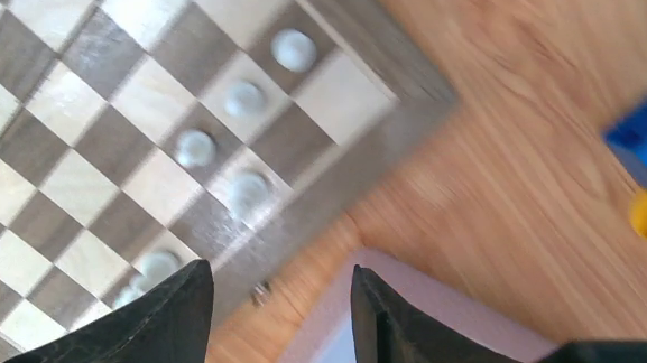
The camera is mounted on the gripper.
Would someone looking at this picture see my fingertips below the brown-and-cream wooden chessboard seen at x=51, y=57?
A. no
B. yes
B. yes
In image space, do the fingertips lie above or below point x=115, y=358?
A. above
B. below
A. above
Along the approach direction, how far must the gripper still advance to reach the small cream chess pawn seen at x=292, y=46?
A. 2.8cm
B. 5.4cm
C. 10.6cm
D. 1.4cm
C. 10.6cm
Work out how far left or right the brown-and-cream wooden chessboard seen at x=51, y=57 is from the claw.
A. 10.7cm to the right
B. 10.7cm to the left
B. 10.7cm to the left
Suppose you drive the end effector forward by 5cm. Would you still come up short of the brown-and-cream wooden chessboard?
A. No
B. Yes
B. Yes
